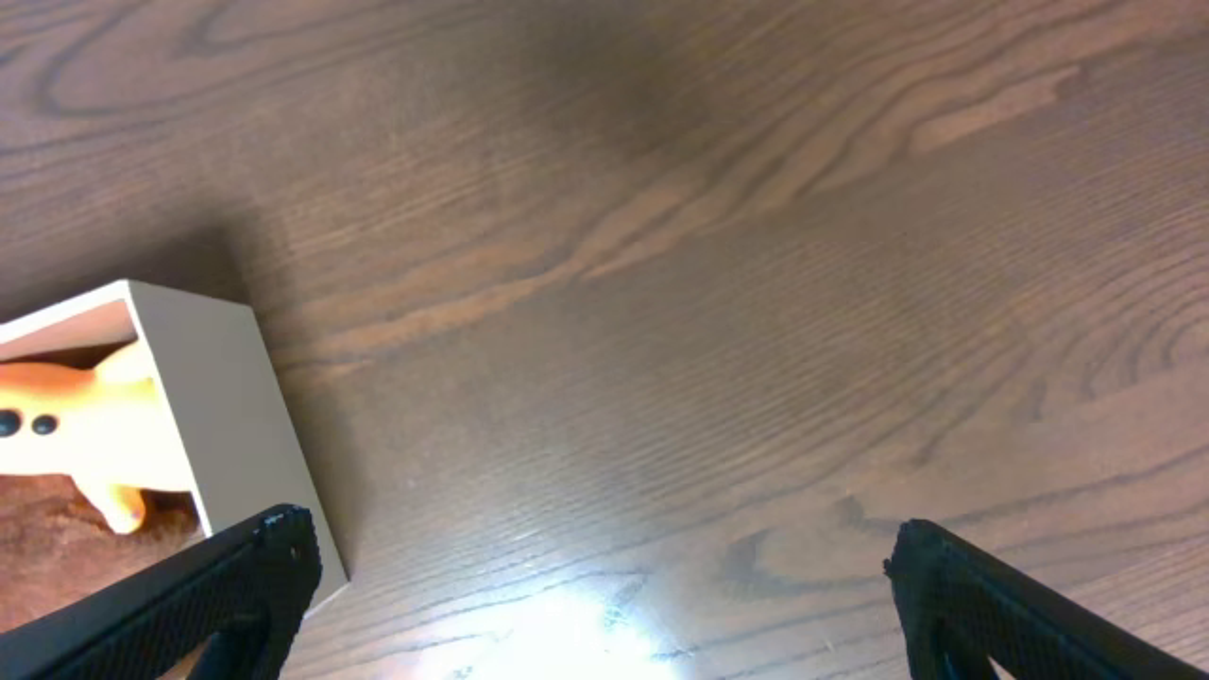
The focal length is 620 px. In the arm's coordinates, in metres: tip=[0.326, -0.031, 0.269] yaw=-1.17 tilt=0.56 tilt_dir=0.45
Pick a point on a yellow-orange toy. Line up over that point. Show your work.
Yellow-orange toy: at (85, 424)
Where the gripper would land: (614, 453)
Gap right in the image ~ -0.268 m
Gap up in the image ~ 0.016 m
Image right, in the arm's axes = (cos(yaw), sin(yaw)) = (cos(-1.17), sin(-1.17)) = (0.390, -0.921)
Image up, in the arm's axes = (-sin(yaw), cos(yaw)) = (0.921, 0.390)
Move = gap right * image right + gap up * image up = -0.268 * (0.390, -0.921) + 0.016 * (0.921, 0.390) = (-0.090, 0.253) m
Goal = tip + move = (0.326, -0.031) + (-0.090, 0.253) = (0.236, 0.222) m
Distance to move = sqrt((-0.090)**2 + 0.253**2) = 0.269 m
Lined up before moving (within 0.02 m)? 0.269 >= 0.02, so no
